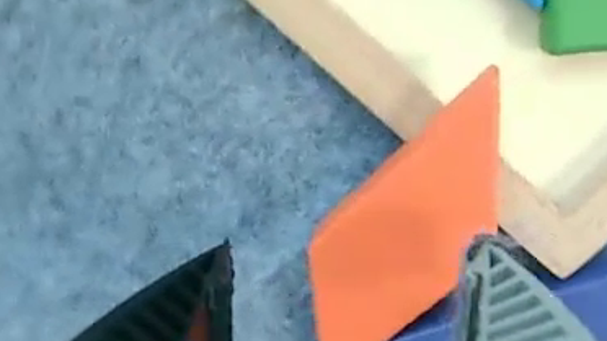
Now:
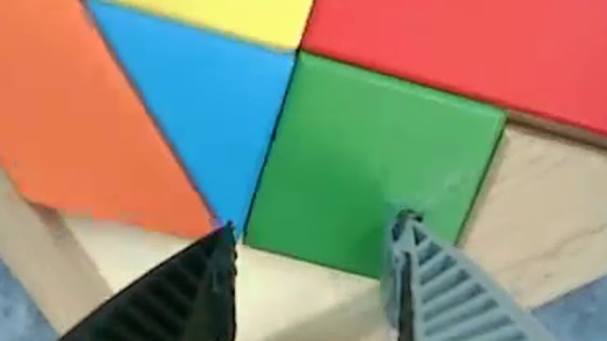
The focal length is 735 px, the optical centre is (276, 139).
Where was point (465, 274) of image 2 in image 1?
on the gripper
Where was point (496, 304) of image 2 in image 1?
on the gripper
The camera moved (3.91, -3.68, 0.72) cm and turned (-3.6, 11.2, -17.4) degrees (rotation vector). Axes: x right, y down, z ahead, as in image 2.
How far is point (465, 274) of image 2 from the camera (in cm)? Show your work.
Same point in image 1: it moves with the camera, so can't triangulate
Depth ≈ 10.8 cm
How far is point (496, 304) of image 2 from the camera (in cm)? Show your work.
Same point in image 1: it moves with the camera, so can't triangulate
Depth ≈ 10.1 cm
